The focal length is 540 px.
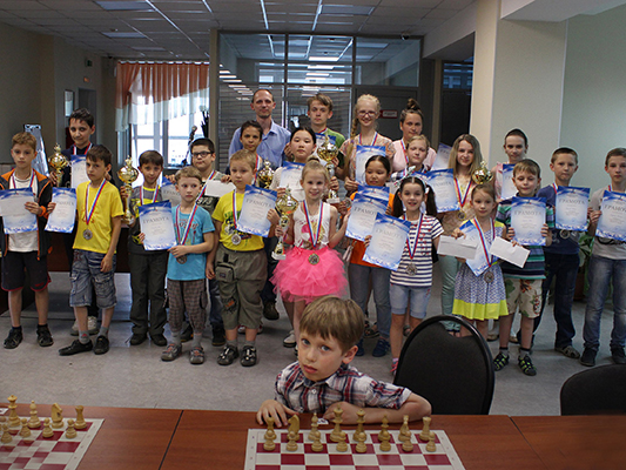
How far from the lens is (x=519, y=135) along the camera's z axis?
3867 millimetres

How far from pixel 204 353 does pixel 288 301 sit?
0.73 m

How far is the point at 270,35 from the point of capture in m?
9.15

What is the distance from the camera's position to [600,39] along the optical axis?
6222 mm

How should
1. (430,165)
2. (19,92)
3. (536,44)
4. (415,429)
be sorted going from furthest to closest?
(19,92), (536,44), (430,165), (415,429)

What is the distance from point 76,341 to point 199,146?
1587 millimetres

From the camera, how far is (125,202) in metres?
3.71

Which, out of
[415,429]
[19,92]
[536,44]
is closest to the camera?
[415,429]

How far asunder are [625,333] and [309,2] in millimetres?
5468

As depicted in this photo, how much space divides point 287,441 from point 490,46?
5.86 m

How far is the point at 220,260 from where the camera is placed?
3.51 meters

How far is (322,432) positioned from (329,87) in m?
8.61

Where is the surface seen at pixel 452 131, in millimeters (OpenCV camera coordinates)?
(2440, -1815, 9471)

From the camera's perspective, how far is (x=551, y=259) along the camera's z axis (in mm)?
3838

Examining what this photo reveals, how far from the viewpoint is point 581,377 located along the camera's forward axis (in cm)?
154

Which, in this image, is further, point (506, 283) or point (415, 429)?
point (506, 283)

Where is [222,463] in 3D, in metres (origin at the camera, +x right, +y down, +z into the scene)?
(-0.19, 0.49, 1.16)

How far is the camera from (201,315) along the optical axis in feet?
11.9

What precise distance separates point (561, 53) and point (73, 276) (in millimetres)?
5383

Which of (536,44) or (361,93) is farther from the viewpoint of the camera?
(361,93)

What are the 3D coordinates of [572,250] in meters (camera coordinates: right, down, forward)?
(1.80, 0.11, 3.77)

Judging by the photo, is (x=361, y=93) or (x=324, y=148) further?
(x=361, y=93)

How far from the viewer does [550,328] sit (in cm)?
452
